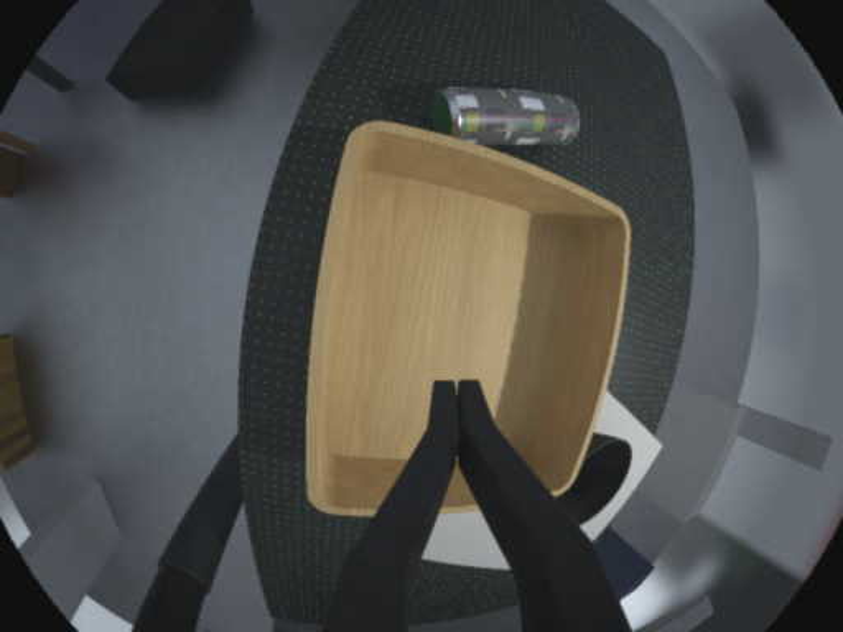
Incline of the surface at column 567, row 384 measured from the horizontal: 90°
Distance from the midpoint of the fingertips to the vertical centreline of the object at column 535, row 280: 5.1 centimeters
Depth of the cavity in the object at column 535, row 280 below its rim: 6.9 centimeters
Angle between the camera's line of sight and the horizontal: 76°
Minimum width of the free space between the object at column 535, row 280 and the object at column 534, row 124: 2.4 centimeters
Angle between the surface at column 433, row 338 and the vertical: 90°
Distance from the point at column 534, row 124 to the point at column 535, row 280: 14.1 centimeters
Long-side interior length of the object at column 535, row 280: 24.0 centimeters
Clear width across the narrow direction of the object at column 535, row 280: 21.0 centimeters
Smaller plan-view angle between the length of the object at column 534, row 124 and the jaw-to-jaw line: 14°
